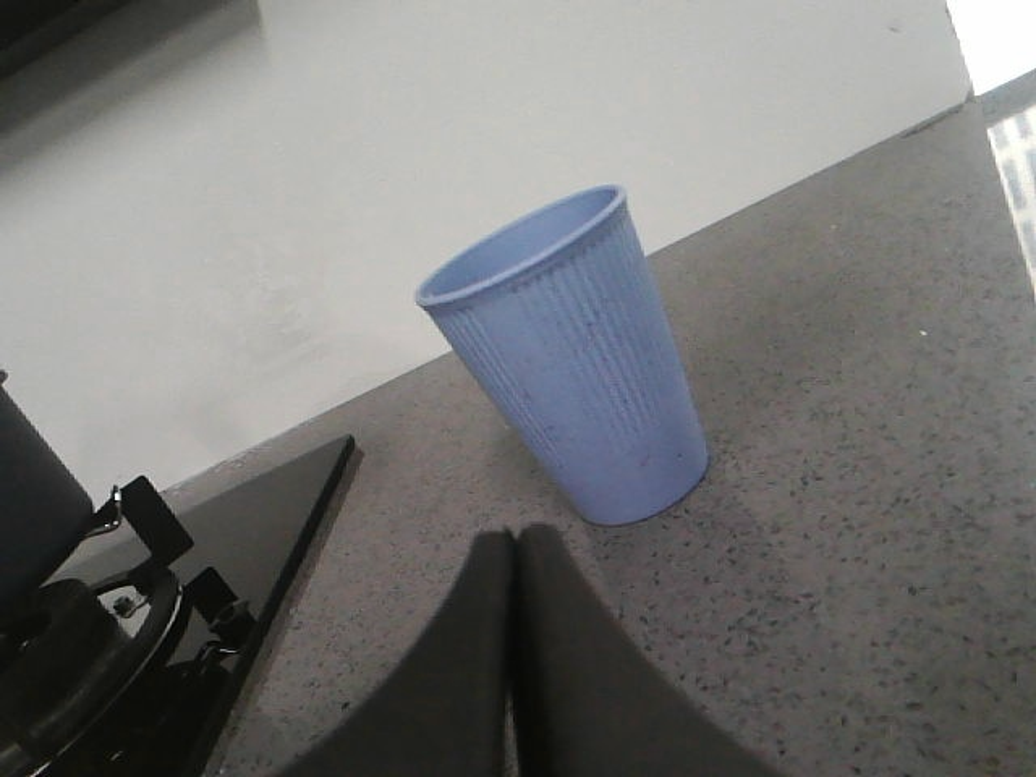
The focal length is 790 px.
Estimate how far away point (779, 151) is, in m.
0.550
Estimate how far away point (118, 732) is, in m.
0.315
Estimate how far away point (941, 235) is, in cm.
37.3
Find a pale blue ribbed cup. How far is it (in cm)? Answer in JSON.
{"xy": [547, 308], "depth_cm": 24.3}
